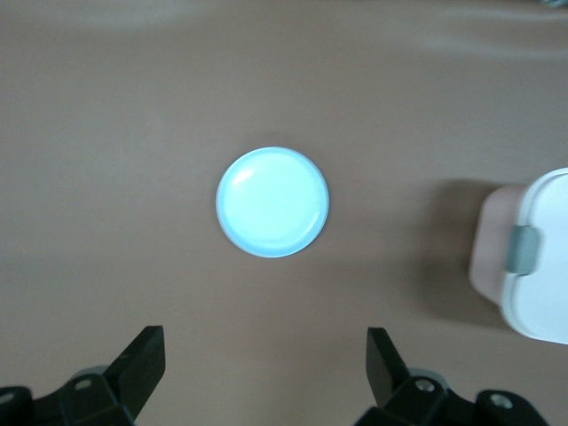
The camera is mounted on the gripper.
[request] In an image editor, if I drag the gripper horizontally until it overlaps the grey clip, which direction, right or left, do I drag?
[A] left
[B] right
[reply] [B]
[request] Which side of the gripper, left or right, faces toward the grey clip in the camera image?
[A] left
[B] right
[reply] [B]
